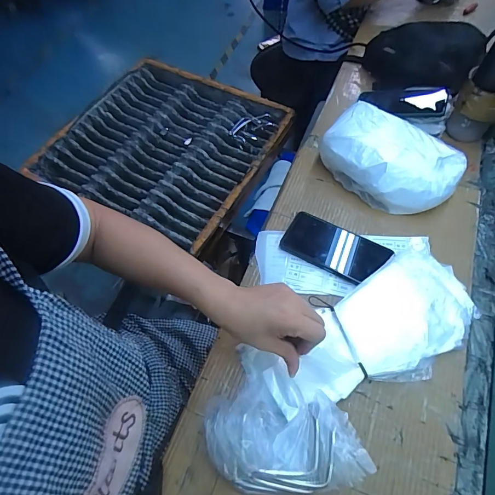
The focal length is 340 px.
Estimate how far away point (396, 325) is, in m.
0.447
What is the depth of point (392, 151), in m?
0.538
